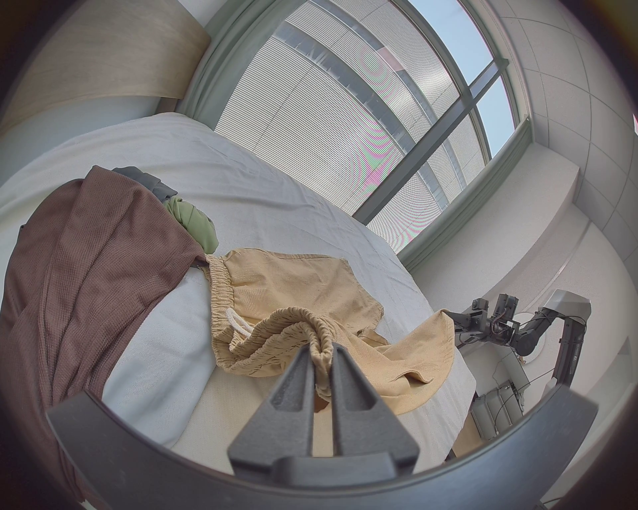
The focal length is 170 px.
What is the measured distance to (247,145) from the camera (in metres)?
0.961

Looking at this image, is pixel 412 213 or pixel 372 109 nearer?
pixel 372 109

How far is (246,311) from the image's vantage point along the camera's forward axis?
201 millimetres

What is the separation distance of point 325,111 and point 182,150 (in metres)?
0.940

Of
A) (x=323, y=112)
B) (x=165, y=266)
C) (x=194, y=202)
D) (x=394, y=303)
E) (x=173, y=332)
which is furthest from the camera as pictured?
(x=323, y=112)

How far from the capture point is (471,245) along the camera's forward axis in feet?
5.209

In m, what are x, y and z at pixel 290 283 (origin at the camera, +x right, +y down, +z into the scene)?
(-0.055, 0.054, 0.327)

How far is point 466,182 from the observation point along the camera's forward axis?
1477 millimetres

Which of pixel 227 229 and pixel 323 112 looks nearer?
pixel 227 229

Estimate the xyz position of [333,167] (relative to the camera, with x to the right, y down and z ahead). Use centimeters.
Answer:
(11.2, -67.3, 123.1)

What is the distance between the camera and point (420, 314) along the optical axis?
2.588 feet

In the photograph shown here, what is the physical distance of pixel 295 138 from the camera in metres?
1.021

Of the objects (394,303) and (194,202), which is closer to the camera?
(194,202)

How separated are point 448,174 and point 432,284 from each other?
123.5cm

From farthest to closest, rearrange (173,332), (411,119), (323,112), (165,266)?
(411,119)
(323,112)
(165,266)
(173,332)

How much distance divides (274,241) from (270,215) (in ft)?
0.393

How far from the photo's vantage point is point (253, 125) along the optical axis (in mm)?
892

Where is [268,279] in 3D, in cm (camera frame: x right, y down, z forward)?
(-8.2, 3.8, 27.5)

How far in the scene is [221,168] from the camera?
0.503 m

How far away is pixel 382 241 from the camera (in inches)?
60.17

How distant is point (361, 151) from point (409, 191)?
0.597m

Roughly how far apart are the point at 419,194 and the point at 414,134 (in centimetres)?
55.1

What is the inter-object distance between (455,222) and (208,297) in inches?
89.88
